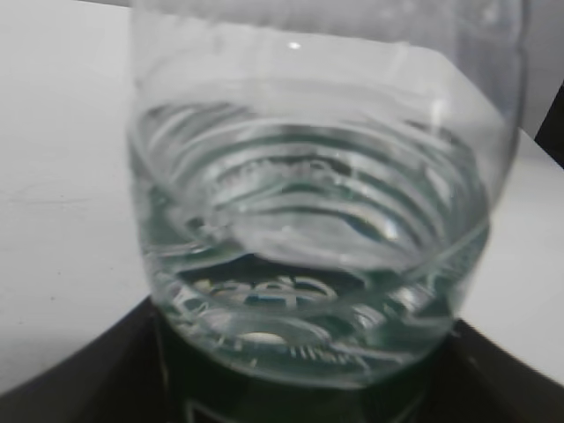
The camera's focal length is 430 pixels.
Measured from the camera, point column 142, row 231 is 18.4 centimetres away.
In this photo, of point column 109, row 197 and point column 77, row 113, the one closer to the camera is point column 109, row 197.
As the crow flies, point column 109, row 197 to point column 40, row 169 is 4.0 centimetres.
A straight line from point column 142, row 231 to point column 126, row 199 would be 2.2 centimetres long.
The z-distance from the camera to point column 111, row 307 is 14.8 centimetres.
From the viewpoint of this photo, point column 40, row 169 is 20.8 centimetres away.
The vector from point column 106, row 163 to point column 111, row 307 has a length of 9.5 centimetres.
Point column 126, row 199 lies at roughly 19.7 centimetres from the camera.
